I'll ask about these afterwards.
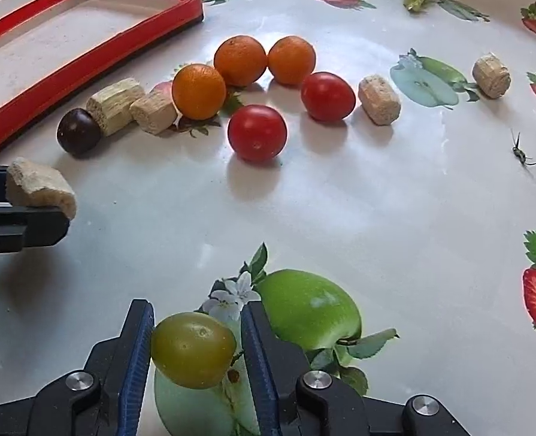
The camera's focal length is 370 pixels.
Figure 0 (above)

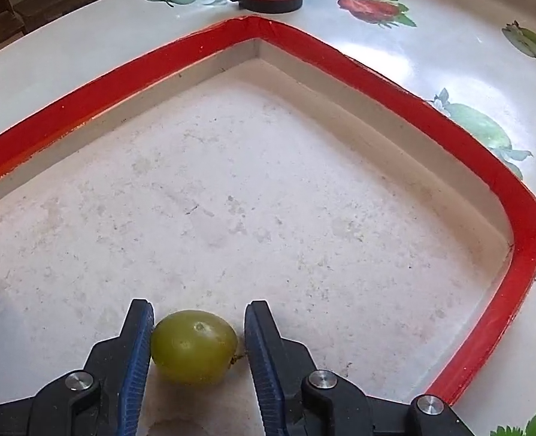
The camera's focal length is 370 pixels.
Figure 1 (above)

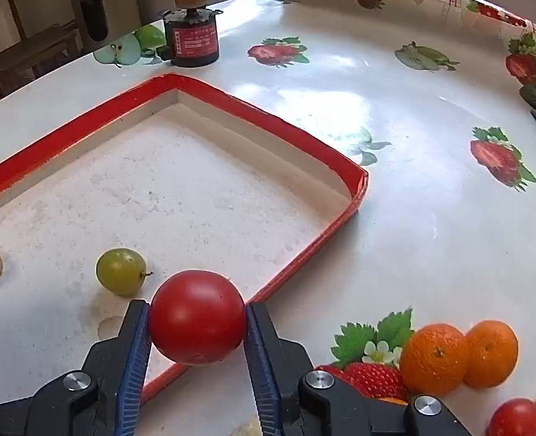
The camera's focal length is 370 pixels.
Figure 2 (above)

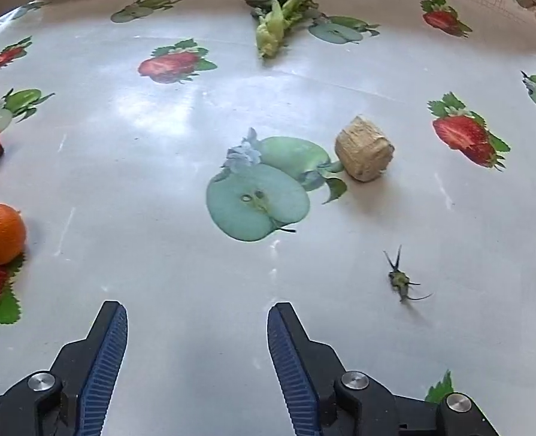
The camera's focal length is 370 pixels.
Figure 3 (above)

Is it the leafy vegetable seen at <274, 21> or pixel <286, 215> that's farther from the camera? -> the leafy vegetable seen at <274, 21>
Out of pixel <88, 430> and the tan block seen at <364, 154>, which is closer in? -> pixel <88, 430>
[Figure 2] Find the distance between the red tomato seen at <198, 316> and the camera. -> 4.0 in
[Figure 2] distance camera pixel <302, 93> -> 13.3 in
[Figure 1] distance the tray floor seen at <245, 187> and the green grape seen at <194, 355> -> 3.3 in
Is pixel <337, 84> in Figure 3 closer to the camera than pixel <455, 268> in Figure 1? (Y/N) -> N
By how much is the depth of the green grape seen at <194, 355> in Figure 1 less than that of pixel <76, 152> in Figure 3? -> 5.3 in
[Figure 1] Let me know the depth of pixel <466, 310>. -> 5.3 in
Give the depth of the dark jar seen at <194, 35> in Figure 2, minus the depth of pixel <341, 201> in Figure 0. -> 6.2 in
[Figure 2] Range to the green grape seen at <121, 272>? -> 7.1 in
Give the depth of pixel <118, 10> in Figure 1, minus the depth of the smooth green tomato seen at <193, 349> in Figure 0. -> 6.0 in
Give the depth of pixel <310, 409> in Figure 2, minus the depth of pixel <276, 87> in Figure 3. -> -8.2 in
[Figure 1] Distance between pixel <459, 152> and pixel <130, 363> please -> 6.3 in
